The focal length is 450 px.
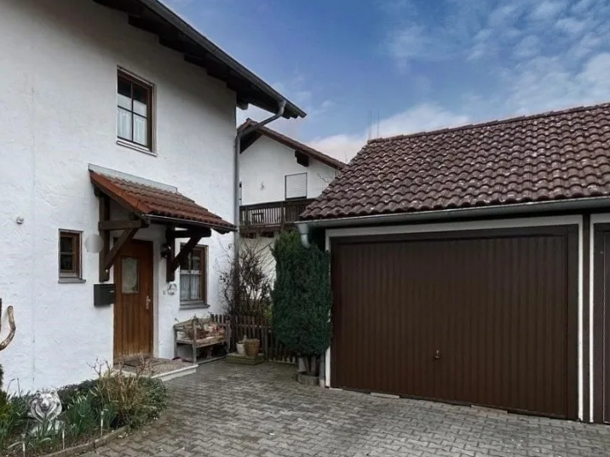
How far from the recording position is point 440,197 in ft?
21.4

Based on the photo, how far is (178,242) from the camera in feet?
29.9

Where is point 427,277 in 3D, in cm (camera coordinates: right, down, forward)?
(181, 72, 675)

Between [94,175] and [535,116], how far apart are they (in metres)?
7.56

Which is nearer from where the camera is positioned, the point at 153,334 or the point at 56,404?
the point at 56,404

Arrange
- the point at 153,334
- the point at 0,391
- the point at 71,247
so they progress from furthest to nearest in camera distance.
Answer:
the point at 153,334 > the point at 71,247 > the point at 0,391

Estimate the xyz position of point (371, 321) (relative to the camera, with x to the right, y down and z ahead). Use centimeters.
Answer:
(104, 146, 712)

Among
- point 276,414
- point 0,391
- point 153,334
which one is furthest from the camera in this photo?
point 153,334

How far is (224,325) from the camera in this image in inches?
378

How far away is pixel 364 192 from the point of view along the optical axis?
7.42 meters

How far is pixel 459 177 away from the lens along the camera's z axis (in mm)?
6927

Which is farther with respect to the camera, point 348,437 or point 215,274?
point 215,274

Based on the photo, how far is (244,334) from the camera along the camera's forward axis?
965cm

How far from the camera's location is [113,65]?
7651 millimetres

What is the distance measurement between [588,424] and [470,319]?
1.79 m

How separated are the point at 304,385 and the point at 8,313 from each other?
4.47 meters

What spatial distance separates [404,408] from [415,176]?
354 centimetres

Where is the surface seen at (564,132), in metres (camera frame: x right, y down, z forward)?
(4.10, -1.52, 7.26)

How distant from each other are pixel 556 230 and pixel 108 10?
781cm

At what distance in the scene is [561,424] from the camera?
572cm

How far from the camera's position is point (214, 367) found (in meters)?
8.75

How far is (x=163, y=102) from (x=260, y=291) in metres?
4.60
